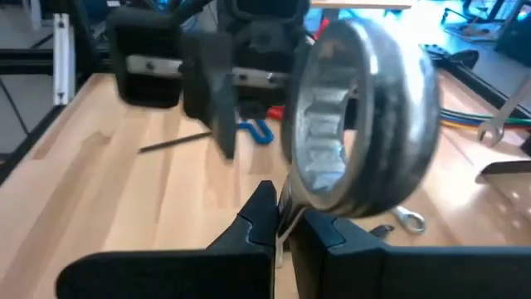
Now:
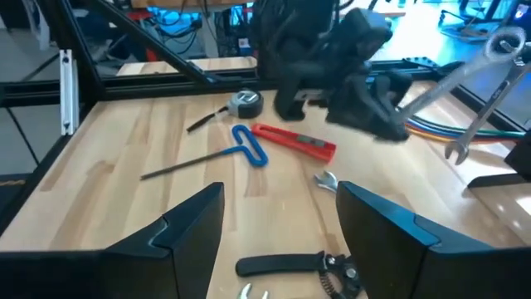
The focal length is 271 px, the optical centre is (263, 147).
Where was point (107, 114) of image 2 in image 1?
[104, 86]
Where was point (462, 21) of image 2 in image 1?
[465, 20]
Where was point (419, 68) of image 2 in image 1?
[429, 55]
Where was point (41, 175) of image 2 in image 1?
[32, 144]
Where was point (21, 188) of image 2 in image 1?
[12, 155]
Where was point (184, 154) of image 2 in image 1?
[185, 128]
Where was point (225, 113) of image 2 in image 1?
hidden
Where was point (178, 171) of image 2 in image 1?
[179, 145]
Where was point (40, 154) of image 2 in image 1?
[30, 124]
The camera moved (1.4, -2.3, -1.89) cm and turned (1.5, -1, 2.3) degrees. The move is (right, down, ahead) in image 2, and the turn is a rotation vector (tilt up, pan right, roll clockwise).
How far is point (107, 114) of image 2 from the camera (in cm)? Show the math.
In image 1: (104, 86)
Lens distortion: small
With the camera's turn undone = (104, 86) rotated by (-1.5, 1, -2.3) degrees = (109, 100)
Shift in y = 100 - 114 = -14 px
Pixels from centre = 100 - 147 = -47 px
Depth = (focal length * move down - pixels from centre * move ahead) / shift = (271 * (-2.3) - (-47) * (-1.89)) / (-14) = (-623.3 - 88.83) / (-14) = -712.13 / (-14) = 50.9 cm
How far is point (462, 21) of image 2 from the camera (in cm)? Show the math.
In image 1: (465, 20)
Lens distortion: small
With the camera's turn undone = (465, 20) rotated by (-1.5, 1, -2.3) degrees = (465, 19)
Shift in x = 465 - 462 = 3 px, too small to triangulate
Depth: about 335.8 cm
